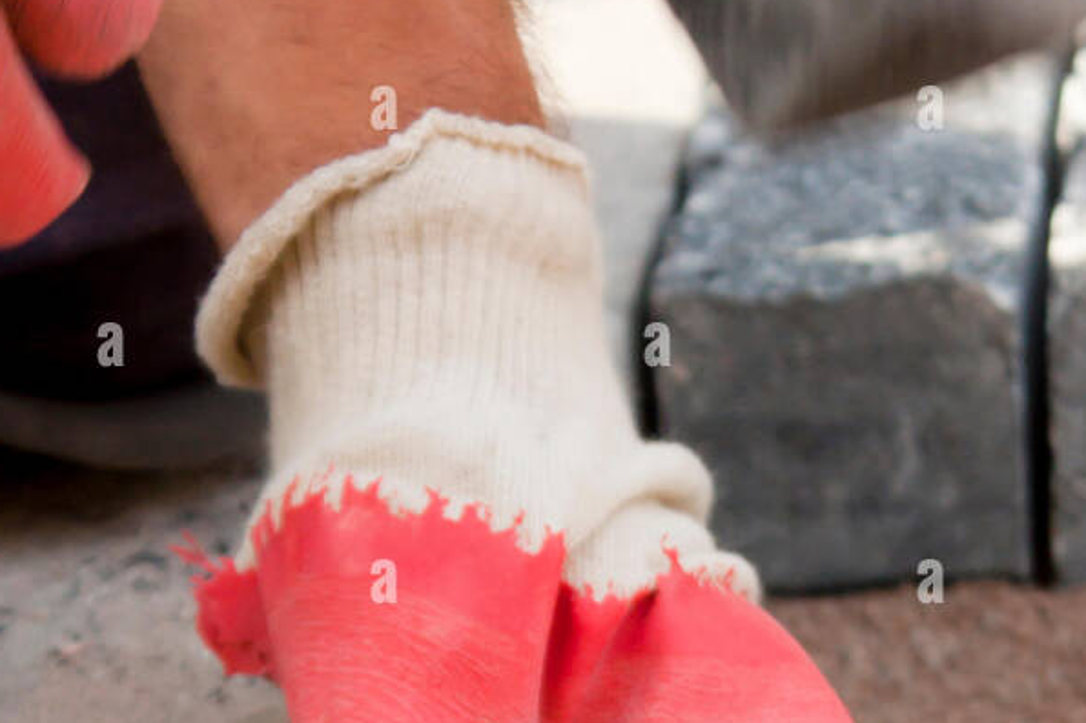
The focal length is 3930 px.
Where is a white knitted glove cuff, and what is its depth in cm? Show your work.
Position in the image: (458, 352)
Opposite edges: (281, 199), (751, 594)
Apparent span = sqrt((751 - 281)**2 + (594 - 199)**2) = 614 px
Real span ~ 10.6 cm
Distance from the camera = focal length * real span / apparent span = 3930 * 10.6 / 614 = 67.8 cm
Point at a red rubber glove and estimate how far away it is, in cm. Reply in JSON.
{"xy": [563, 685], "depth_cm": 66.7}
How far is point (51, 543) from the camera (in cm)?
85.1
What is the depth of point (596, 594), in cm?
66.7
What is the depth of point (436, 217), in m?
0.676
